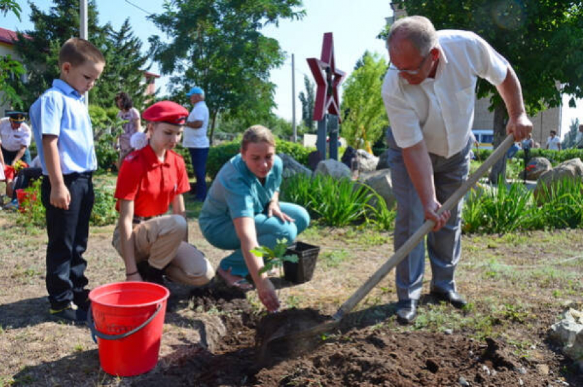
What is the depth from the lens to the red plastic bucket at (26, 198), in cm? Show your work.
Edges: (25, 188), (25, 211)
Physical size across the line of sight ≈ 29.9 cm
Size in pixels = 211 - 188 = 23 px
Focal length ≈ 470 px
Depth = focal length × physical size / size in pixels = 470 × 29.9 / 23 = 611.0 cm
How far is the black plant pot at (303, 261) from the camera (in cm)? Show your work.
Edges: (305, 242), (294, 284)
Physical size across the line of sight ≈ 34.2 cm
Size in pixels = √((305 - 294)² + (284 - 242)²) = 43 px
Depth = focal length × physical size / size in pixels = 470 × 34.2 / 43 = 373.8 cm
